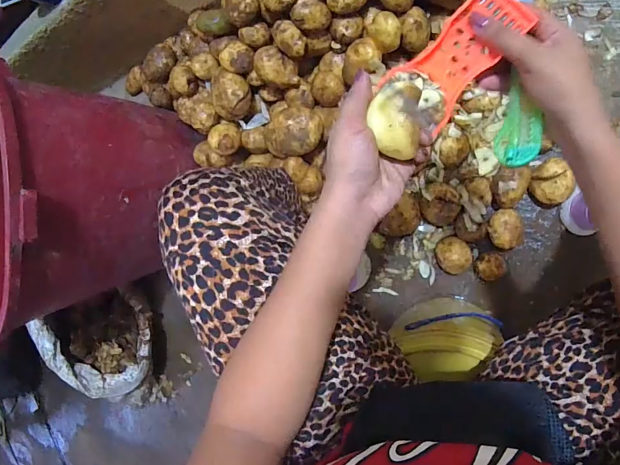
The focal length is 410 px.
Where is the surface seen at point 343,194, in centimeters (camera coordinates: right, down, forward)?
(2.5, -2.9, 31.2)

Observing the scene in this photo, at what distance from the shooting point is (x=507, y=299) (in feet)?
2.271

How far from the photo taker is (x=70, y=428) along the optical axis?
1.164 m

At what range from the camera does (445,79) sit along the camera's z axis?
0.889 ft

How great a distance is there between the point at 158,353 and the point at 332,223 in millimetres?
834

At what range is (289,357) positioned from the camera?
0.309 meters

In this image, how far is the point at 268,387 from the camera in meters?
0.304

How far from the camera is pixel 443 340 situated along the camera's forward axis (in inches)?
18.23

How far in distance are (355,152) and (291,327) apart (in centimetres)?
14.5

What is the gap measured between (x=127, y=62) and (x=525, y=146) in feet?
3.102

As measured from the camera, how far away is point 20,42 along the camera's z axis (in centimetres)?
60.5

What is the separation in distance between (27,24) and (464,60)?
2.643 feet

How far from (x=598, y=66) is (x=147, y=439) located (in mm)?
1471

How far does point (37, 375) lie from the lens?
1187 mm

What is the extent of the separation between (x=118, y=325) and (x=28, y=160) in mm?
562

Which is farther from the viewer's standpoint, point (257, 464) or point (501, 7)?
point (257, 464)

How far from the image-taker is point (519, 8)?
231mm

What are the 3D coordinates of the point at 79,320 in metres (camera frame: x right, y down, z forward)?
(-0.611, 0.213, 0.934)

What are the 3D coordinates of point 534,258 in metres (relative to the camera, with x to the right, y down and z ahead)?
(0.415, 0.038, 0.674)
